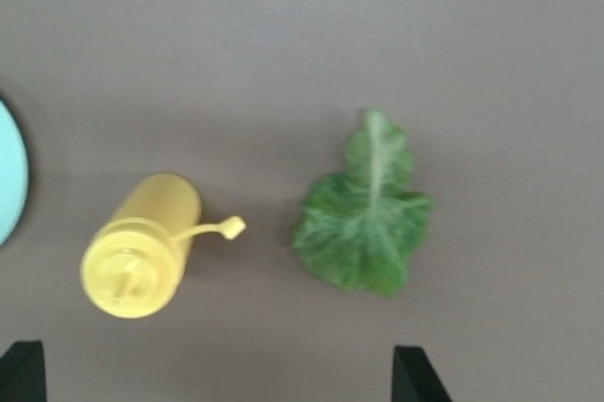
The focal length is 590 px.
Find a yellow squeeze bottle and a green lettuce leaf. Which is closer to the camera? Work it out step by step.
Yellow squeeze bottle: at (131, 271), depth ≈ 37.5 cm
Green lettuce leaf: at (359, 233), depth ≈ 53.0 cm
Depths: 37.5 < 53.0
Answer: yellow squeeze bottle
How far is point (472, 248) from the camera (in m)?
0.547
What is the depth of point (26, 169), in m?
0.540
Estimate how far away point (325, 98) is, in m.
0.524
